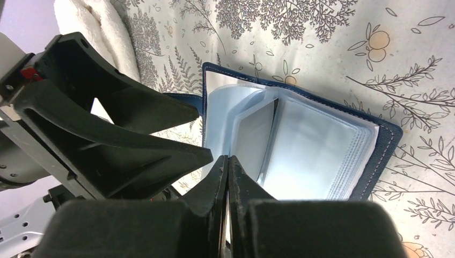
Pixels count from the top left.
1. After a 1.6 inches push forward along its pointing axis, is the end effector still shy of the sleeves @ column 300, row 156? Write 1 for yes and 0 for no.
0
2. Compared with the jaws, is the sleeves @ column 300, row 156 on the left or the right?
right
